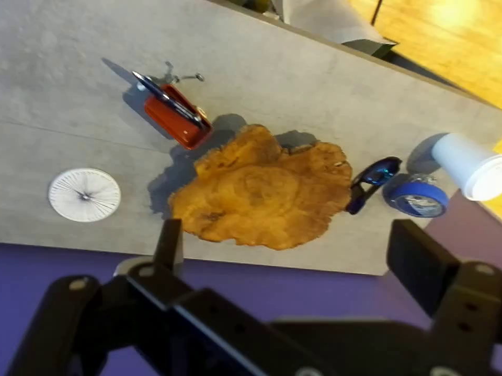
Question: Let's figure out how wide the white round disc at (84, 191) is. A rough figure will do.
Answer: Somewhere near 106 millimetres.

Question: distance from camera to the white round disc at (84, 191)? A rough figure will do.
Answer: I'd estimate 589 millimetres.

